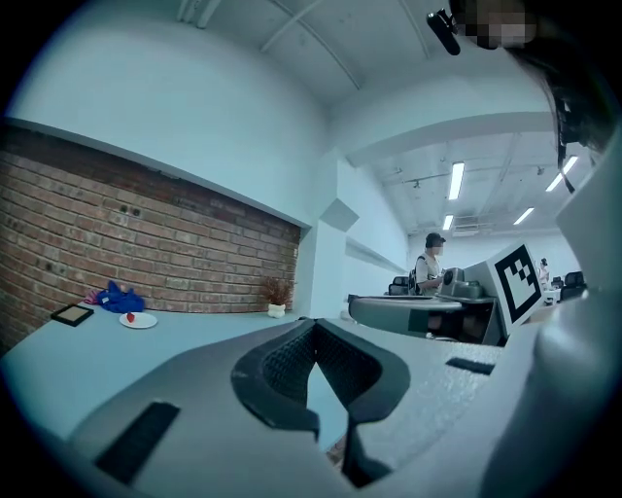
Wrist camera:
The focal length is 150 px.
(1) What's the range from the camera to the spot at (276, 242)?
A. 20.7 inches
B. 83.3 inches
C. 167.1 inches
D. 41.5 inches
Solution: D
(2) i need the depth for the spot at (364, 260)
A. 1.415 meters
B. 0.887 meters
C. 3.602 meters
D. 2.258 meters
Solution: D
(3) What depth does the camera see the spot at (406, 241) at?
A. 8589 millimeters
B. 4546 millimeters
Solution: B
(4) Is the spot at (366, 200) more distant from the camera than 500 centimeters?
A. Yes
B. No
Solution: B
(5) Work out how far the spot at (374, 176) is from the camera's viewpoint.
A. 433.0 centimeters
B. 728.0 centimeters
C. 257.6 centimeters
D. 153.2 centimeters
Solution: C
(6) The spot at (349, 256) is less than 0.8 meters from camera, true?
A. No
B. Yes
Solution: A
